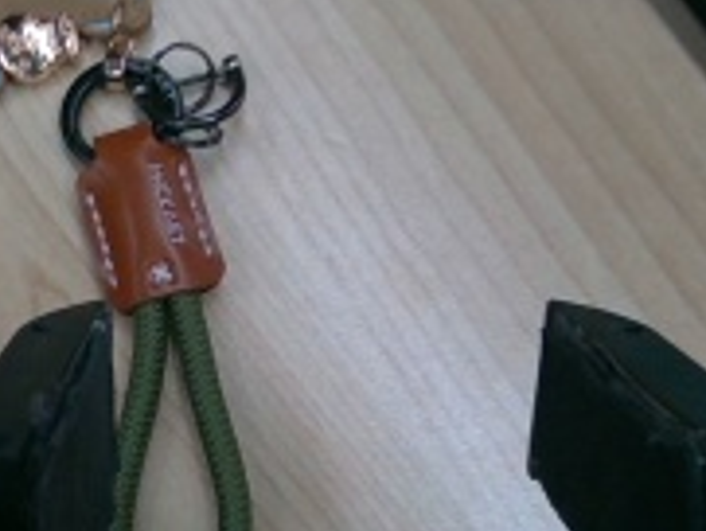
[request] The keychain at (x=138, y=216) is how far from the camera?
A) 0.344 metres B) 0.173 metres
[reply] B) 0.173 metres
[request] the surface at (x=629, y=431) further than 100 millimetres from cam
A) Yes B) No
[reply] B) No
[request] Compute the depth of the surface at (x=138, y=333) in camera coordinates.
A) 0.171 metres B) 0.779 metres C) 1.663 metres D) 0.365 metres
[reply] A) 0.171 metres
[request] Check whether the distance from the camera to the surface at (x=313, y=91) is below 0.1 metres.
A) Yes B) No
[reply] B) No
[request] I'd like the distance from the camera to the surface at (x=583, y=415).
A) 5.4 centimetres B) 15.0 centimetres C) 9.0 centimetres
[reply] C) 9.0 centimetres
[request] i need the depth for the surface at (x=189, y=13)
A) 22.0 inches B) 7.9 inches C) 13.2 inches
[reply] B) 7.9 inches
